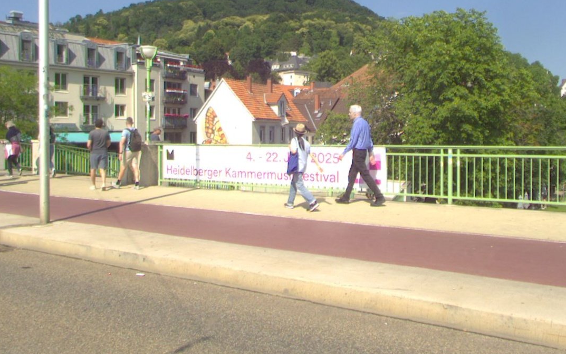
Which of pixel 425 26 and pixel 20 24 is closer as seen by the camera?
pixel 425 26

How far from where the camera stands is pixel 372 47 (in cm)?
3504

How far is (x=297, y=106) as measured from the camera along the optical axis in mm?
66454

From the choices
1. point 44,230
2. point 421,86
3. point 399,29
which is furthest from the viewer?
point 399,29

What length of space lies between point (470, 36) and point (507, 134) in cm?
756

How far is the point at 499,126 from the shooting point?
97.1 ft

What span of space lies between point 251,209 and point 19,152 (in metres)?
10.4

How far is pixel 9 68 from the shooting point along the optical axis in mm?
39629

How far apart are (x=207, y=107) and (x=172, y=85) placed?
13872 mm

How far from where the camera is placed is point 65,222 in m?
8.25

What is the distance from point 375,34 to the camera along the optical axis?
34.6m

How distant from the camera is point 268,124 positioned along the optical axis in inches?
2086

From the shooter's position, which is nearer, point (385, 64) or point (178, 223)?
point (178, 223)

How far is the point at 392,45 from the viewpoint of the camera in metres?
33.0

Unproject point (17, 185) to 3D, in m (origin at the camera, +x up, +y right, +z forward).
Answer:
(-0.20, -6.90, 13.62)

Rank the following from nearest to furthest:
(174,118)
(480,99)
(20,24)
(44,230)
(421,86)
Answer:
(44,230)
(480,99)
(421,86)
(174,118)
(20,24)

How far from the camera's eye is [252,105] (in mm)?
51510

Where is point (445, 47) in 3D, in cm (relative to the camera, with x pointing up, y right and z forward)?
(673, 880, 2748)

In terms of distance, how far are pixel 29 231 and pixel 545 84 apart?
196 feet

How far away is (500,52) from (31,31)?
4414cm

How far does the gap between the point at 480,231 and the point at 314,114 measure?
60.4 m

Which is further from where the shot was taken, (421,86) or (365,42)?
(365,42)

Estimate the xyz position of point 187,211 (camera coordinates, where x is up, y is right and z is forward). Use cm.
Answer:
(-57, -165, 909)
